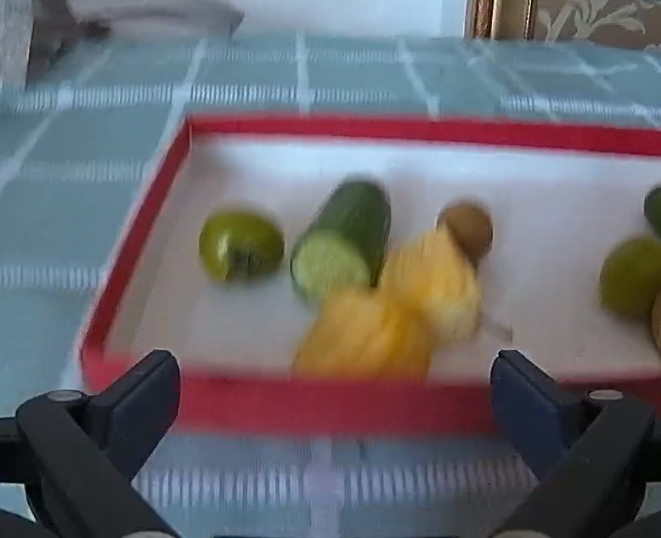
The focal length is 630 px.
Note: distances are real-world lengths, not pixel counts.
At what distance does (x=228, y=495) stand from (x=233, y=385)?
36 millimetres

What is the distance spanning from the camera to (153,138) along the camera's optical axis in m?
0.384

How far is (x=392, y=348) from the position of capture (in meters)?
0.199

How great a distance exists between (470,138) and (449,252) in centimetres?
12.1

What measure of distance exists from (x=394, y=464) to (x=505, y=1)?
59.1cm

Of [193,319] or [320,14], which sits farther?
[320,14]

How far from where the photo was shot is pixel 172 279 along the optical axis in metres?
0.265

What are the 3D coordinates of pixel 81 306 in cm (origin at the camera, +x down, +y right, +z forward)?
(1.7, -10.4, 25.2)

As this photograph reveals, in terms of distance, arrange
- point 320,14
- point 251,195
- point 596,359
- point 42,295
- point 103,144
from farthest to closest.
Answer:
point 320,14 > point 103,144 > point 251,195 > point 42,295 > point 596,359

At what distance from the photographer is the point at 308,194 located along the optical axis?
0.326 meters

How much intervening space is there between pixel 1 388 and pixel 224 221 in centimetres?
11.0

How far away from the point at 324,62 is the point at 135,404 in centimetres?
44.9

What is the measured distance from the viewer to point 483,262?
285 millimetres

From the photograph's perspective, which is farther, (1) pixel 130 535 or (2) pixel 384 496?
(2) pixel 384 496

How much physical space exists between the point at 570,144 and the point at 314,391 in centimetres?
23.6

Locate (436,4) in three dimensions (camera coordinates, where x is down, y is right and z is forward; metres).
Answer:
(-0.324, 0.131, 0.729)

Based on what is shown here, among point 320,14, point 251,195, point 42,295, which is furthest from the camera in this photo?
point 320,14

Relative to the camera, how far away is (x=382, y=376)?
0.183 meters

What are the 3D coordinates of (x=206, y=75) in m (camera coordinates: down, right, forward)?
(-0.150, -0.098, 0.475)

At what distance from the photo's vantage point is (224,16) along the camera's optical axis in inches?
22.20

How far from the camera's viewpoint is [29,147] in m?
0.369

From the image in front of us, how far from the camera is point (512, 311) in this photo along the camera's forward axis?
0.842 ft
